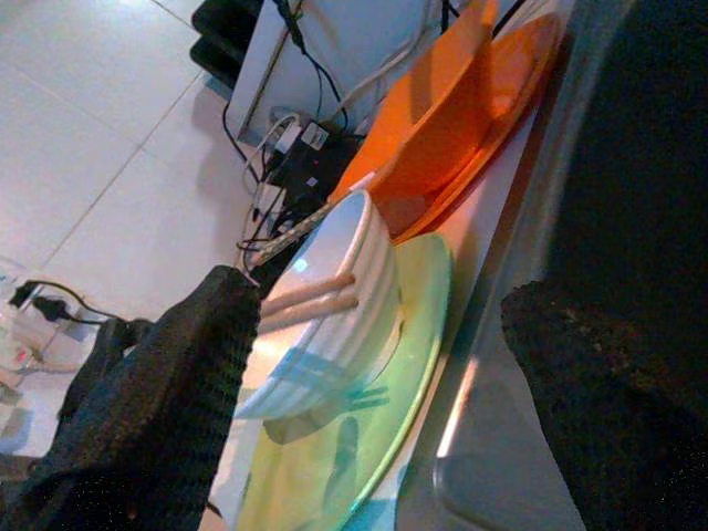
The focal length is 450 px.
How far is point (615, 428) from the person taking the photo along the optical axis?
2.52 inches

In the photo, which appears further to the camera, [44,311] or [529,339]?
[44,311]

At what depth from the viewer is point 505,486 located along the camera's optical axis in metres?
0.147

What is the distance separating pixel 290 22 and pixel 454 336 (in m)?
0.439

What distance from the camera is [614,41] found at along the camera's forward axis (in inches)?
10.47

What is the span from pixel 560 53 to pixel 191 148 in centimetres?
70.4

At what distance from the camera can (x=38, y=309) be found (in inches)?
26.49

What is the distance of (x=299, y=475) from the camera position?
0.267 metres

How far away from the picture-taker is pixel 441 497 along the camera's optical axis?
0.550ft

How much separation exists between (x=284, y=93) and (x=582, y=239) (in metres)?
0.610

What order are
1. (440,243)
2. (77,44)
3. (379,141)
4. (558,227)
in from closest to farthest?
1. (558,227)
2. (440,243)
3. (379,141)
4. (77,44)

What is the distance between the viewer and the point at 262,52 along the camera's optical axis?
640 millimetres

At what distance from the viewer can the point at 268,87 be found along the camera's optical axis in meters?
0.725

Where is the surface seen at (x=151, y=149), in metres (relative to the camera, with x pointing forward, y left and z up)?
(0.805, 0.370, 0.200)

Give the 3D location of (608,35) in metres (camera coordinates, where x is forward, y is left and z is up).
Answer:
(0.269, -0.156, 0.137)

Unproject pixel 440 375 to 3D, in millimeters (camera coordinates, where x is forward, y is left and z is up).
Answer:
(209, -41, -55)

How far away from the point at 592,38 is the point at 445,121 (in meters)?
0.108

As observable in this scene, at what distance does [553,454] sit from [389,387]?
0.152m

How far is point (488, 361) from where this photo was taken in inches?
7.46

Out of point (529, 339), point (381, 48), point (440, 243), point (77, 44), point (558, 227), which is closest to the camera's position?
point (529, 339)

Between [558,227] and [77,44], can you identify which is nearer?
[558,227]

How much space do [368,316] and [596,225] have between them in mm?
125
